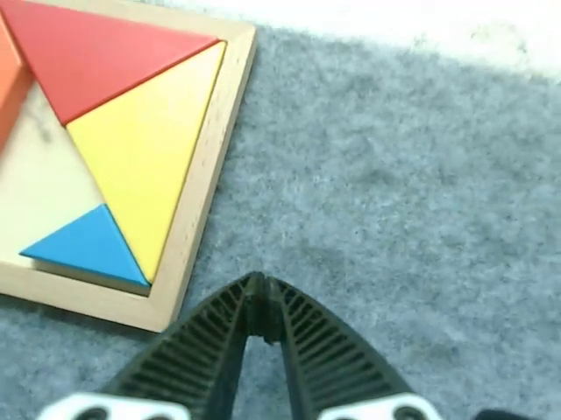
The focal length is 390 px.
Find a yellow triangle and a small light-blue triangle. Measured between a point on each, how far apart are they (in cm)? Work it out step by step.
Yellow triangle: at (135, 142), depth ≈ 14.0 cm
Small light-blue triangle: at (90, 244), depth ≈ 13.2 cm
Gap across the image ≈ 3.8 cm
Depth gap = 14.0 - 13.2 = 0.8 cm
Total distance = sqrt(gap across the image^2 + depth gap^2) = sqrt(3.8^2 + 0.8^2) = 3.9 cm
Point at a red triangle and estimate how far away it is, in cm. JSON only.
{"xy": [86, 59], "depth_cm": 14.7}
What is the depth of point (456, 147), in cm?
14.8
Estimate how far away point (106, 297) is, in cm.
13.0
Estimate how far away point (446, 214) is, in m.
0.143
